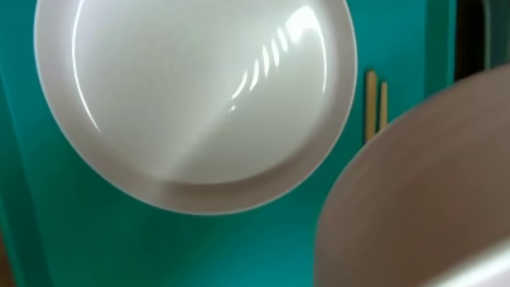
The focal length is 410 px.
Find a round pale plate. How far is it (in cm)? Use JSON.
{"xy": [196, 67], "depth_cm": 25.7}
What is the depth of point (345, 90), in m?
0.270
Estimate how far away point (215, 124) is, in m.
0.268
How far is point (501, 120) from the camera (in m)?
0.076
